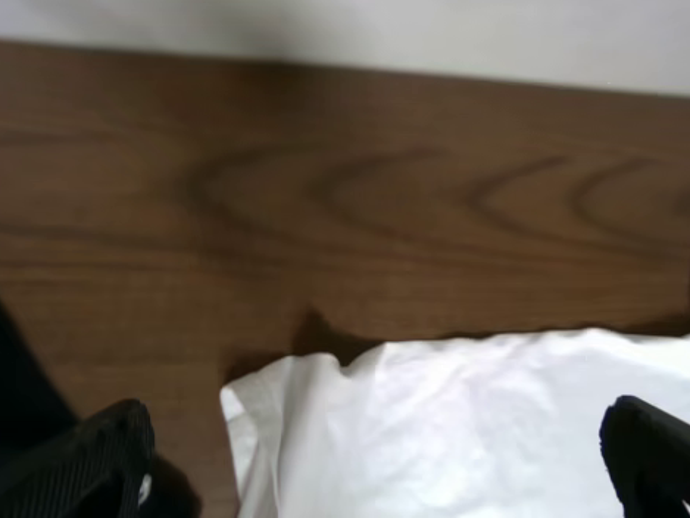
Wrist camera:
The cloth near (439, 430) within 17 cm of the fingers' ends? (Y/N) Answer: N
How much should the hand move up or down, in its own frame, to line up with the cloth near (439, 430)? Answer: down by 16.7 cm
